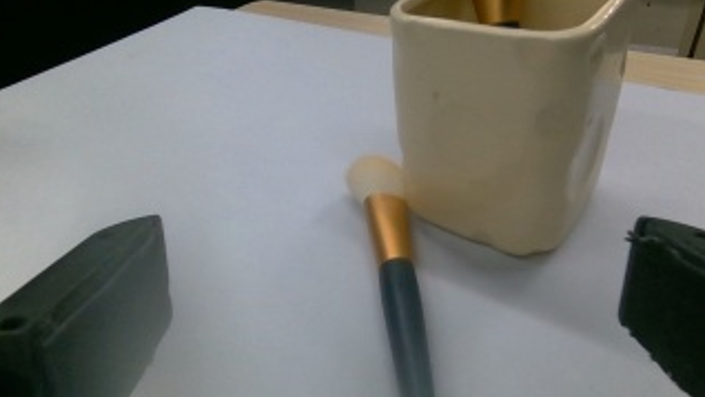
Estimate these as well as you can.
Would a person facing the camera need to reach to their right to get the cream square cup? no
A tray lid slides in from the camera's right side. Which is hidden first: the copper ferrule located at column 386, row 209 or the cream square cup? the cream square cup
